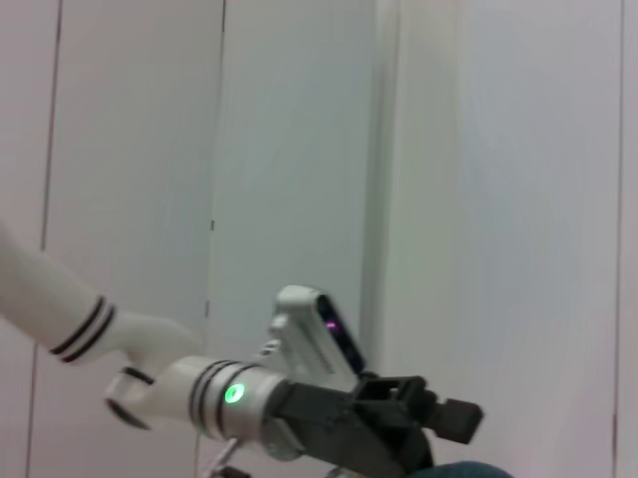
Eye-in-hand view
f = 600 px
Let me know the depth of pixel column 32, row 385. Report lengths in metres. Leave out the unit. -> 1.38
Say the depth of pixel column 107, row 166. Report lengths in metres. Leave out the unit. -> 1.40
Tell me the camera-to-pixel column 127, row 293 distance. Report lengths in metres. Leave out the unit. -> 1.40
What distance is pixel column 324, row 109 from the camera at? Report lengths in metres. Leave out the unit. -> 1.38
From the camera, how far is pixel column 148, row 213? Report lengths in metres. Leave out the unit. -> 1.41
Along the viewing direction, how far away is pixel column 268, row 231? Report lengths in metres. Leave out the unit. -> 1.39
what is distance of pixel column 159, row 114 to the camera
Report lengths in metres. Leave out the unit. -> 1.40
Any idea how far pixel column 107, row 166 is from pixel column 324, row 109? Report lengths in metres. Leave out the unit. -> 0.52
